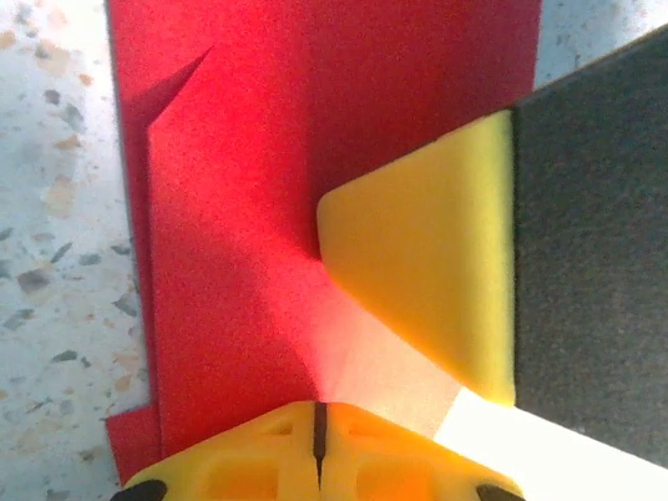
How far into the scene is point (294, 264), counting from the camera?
0.083m

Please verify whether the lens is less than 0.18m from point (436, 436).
yep

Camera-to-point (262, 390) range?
0.085m

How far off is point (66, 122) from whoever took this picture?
0.059m

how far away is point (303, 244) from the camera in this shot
0.083m

